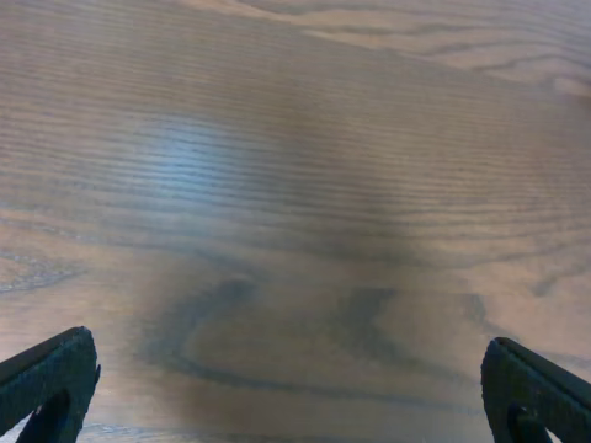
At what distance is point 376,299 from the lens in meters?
0.217

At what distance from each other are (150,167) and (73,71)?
0.237ft

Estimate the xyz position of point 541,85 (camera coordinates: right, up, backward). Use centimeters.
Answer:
(20.6, 11.4, -33.7)

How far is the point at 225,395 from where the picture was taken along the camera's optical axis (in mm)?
178

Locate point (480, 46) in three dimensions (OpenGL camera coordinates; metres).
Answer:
(0.154, 0.146, -0.334)

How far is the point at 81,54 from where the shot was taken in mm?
222

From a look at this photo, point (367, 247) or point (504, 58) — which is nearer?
point (367, 247)

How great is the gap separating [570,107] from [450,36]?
12.0cm

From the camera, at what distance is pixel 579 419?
6.6 cm

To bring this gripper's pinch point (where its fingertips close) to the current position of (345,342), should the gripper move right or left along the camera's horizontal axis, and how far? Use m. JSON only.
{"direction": "right", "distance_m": 0.027}

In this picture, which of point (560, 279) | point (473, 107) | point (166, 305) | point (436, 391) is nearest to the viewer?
point (166, 305)

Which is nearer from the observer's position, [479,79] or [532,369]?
[532,369]

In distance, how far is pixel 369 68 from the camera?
0.933 ft

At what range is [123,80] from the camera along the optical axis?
22.3 centimetres

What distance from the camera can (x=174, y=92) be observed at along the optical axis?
0.229 meters

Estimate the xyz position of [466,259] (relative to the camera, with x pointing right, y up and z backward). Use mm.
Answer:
(104, -23, -245)

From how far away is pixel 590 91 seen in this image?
0.355 metres

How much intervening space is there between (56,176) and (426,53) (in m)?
0.271

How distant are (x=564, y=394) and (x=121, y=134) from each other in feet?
0.696

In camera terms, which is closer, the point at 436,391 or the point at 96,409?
the point at 96,409

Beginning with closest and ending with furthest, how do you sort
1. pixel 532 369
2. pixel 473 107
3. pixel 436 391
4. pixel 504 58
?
1. pixel 532 369
2. pixel 436 391
3. pixel 473 107
4. pixel 504 58

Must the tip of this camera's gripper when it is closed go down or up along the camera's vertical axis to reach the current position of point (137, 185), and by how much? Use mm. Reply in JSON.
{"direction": "up", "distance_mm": 53}

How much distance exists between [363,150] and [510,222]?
111 mm

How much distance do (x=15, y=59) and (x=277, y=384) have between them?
0.713 feet

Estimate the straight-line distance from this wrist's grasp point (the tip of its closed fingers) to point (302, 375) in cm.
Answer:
10.4

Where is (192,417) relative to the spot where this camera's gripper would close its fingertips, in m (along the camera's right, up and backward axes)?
(-0.042, -0.050, -0.076)

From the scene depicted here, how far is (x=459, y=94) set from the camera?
0.302 metres
